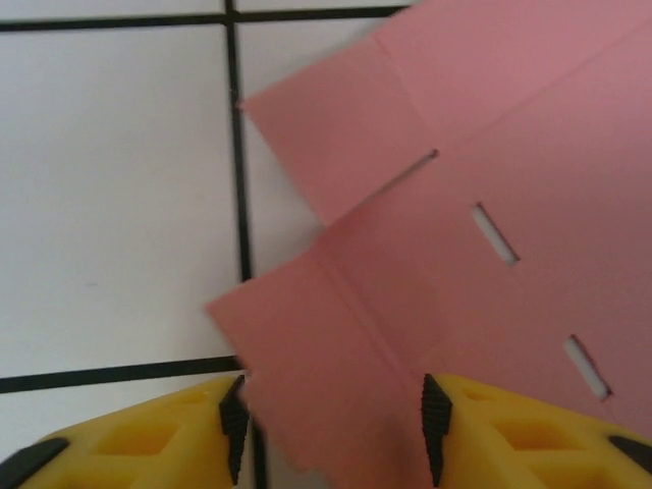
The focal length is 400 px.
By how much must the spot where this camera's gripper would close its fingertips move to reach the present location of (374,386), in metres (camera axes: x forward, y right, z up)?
(0.015, 0.011, -0.003)

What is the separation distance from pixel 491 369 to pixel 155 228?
101mm

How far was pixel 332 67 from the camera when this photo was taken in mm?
118

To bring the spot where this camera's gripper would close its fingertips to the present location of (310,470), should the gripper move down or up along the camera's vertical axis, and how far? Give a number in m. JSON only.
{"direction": "down", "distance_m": 0.023}

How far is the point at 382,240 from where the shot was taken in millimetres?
113

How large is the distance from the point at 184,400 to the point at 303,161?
69 mm

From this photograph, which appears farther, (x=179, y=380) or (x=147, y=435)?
(x=179, y=380)

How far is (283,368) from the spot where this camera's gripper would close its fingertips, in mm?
19

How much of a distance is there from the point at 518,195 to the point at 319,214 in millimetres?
59

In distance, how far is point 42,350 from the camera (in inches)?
4.11

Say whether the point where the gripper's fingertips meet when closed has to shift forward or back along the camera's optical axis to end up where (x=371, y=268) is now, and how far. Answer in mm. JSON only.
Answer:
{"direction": "forward", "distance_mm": 18}

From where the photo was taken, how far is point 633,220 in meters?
0.12

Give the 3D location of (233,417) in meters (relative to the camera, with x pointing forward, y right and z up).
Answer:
(0.082, -0.019, -0.034)

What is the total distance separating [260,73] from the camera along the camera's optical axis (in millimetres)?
117

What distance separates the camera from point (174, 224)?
0.11 m

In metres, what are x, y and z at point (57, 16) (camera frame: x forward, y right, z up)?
(0.116, -0.078, 0.067)

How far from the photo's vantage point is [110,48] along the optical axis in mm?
116

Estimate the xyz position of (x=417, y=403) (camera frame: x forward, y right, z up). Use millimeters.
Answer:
(108, 25, -42)

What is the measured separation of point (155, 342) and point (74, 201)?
0.04m

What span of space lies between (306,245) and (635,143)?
4.14 inches

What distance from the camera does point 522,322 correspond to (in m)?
0.11

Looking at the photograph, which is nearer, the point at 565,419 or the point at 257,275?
the point at 565,419

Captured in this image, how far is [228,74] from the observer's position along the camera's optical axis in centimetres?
11.7
